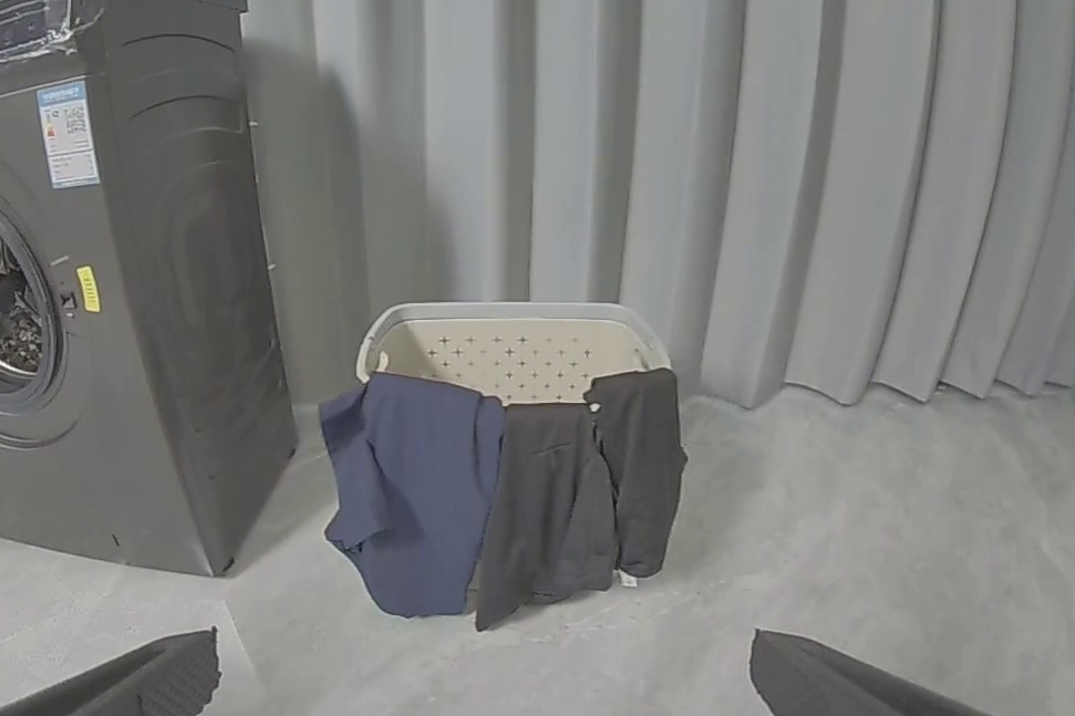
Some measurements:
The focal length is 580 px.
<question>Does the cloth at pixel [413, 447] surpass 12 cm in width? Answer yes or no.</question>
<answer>Yes.</answer>
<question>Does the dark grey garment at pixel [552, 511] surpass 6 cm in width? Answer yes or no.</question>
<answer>Yes.</answer>
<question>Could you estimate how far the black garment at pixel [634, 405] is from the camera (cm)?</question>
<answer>About 63.5 cm.</answer>
